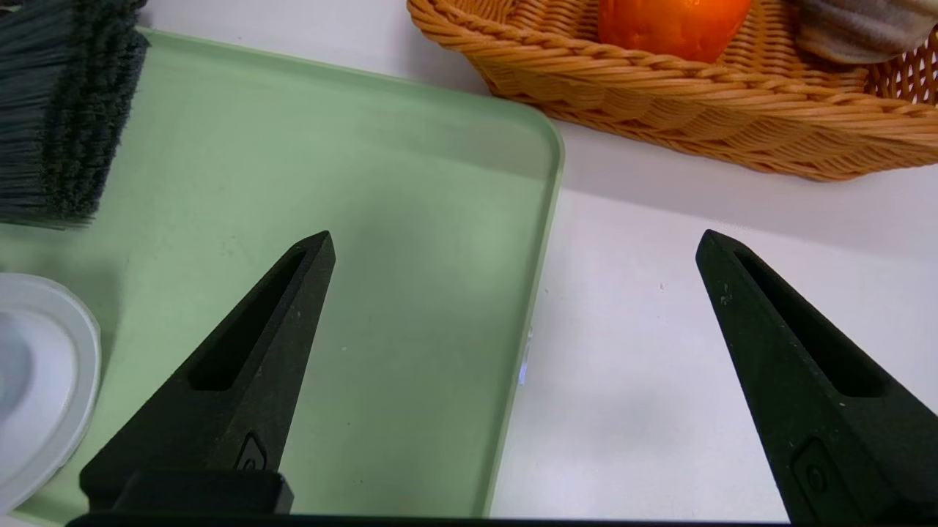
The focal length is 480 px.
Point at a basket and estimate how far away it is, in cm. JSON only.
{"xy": [770, 110], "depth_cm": 19.6}
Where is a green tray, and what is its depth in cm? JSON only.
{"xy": [281, 148], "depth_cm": 28.2}
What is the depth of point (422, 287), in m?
0.254
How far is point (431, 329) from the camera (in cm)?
24.7
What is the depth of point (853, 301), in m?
0.254
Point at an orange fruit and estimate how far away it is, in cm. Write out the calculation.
Position in the image: (685, 28)
Opposite edges: (599, 31), (738, 31)
Size in pixels = 738 - 599 = 139 px
True size ≈ 6.8 cm
Depth = focal length × true size / size in pixels = 480 × 6.8 / 139 = 23.5 cm
